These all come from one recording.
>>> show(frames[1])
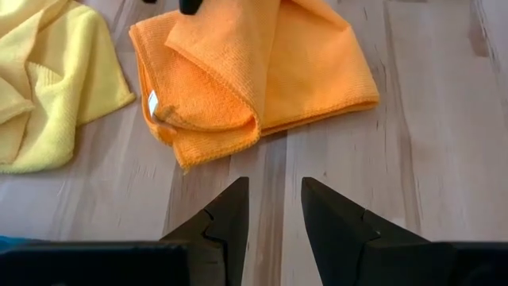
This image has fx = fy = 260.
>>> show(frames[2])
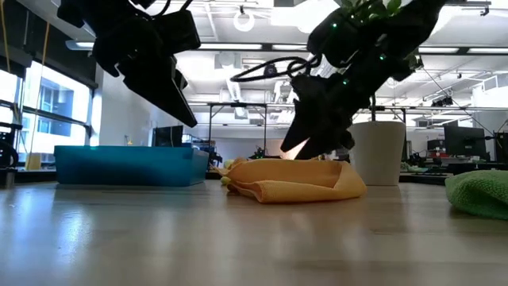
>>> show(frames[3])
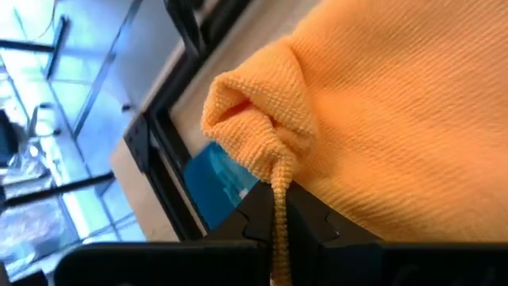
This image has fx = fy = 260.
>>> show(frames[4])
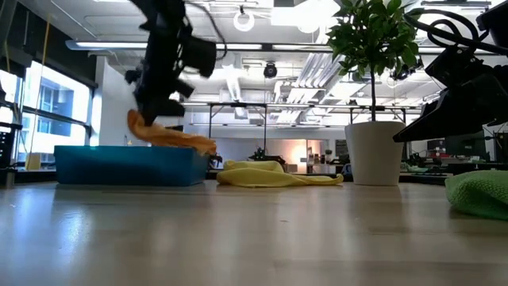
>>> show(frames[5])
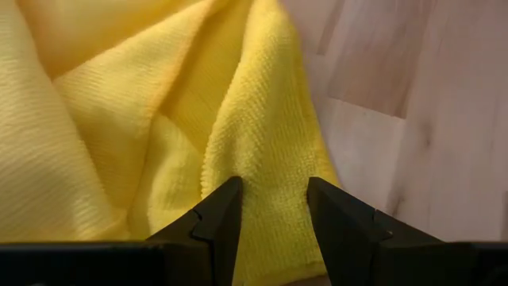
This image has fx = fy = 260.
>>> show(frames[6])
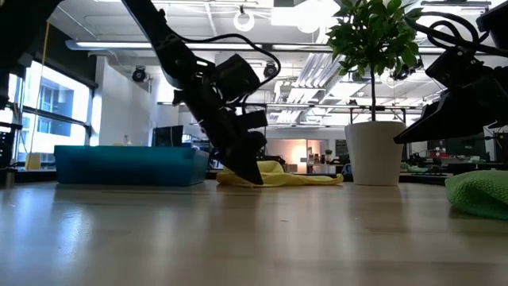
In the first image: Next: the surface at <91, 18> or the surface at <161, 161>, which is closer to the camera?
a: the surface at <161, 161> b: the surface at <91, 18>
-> a
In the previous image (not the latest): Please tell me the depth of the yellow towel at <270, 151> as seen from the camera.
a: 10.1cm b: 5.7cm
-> a
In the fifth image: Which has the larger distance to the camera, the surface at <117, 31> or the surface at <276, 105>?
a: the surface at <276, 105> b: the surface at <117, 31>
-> b
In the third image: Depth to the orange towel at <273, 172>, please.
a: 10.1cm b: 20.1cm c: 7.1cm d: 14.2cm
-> a
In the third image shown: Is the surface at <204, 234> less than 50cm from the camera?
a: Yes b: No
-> a
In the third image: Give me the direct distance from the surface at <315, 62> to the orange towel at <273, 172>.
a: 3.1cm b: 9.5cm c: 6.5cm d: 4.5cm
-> c
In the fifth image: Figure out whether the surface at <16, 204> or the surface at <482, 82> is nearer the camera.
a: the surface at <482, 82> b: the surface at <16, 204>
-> b
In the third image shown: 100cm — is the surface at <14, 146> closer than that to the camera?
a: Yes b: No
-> b
